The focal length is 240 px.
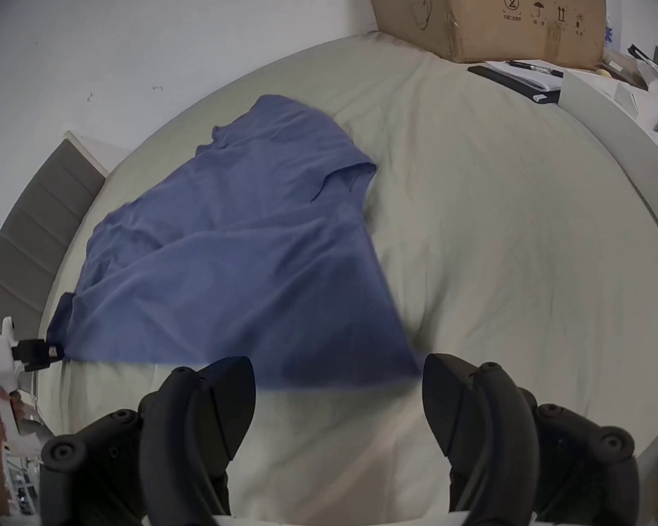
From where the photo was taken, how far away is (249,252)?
230mm

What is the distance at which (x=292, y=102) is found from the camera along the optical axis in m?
0.345

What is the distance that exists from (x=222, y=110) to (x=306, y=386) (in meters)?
0.655

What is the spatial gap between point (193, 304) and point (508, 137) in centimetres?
37.5

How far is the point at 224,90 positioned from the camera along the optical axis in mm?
674

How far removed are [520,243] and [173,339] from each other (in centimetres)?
31.8

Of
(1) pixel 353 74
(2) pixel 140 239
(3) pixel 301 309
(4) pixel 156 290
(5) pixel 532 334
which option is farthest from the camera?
(1) pixel 353 74

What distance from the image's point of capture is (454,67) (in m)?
0.305

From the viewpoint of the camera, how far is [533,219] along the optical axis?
0.475 feet

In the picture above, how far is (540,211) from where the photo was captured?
14.5cm

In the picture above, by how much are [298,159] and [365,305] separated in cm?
17.9

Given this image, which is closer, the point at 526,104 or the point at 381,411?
the point at 381,411

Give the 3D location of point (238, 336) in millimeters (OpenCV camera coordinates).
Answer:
(-77, 63, 193)

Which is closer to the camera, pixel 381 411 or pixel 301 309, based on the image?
pixel 381 411

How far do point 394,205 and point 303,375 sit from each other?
0.146 m

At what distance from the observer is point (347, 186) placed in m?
0.215

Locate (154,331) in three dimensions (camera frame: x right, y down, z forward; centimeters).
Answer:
(-19.3, 7.7, 22.1)

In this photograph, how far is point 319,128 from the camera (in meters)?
0.272

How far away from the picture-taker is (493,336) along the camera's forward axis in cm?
12.3

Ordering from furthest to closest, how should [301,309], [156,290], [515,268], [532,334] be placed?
[156,290] > [301,309] > [515,268] > [532,334]

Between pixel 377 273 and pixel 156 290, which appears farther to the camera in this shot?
pixel 156 290

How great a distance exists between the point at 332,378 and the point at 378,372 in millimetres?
29

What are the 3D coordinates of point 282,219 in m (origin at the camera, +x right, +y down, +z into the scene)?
(-0.046, -0.044, 0.238)
